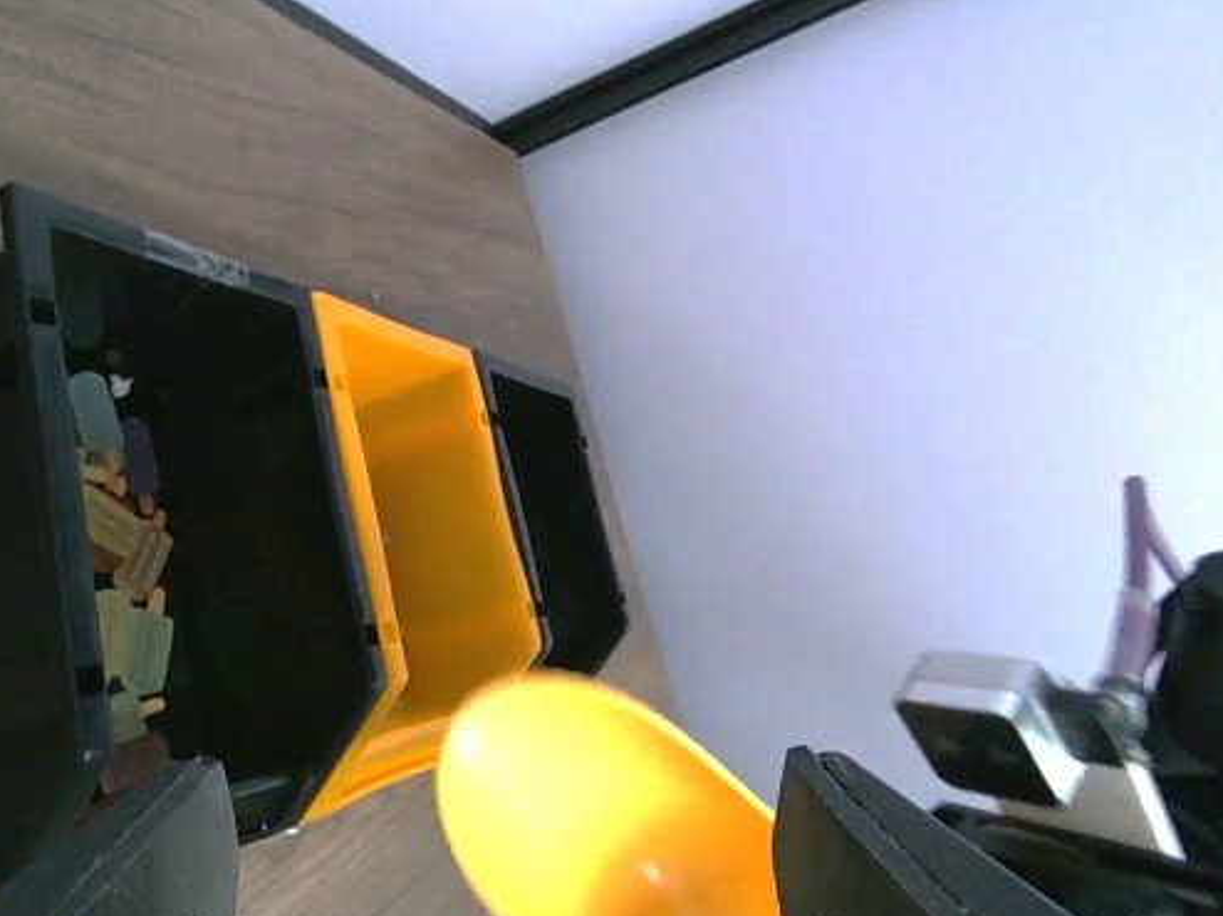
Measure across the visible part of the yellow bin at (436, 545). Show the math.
True size ≈ 18.2 cm
Edges: (424, 772), (428, 336)
Size in pixels = √((428 - 424)² + (772 - 336)²) = 436 px
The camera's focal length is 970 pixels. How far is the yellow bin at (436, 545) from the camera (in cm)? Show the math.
Depth = focal length · true size / size in pixels = 970 · 18.2 / 436 = 40.5 cm
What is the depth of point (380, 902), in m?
0.405
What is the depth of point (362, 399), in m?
0.450
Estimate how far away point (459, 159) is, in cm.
72.0
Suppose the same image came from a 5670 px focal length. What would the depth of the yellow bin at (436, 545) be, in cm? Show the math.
Depth = focal length · true size / size in pixels = 5670 · 18.2 / 436 = 236.7 cm
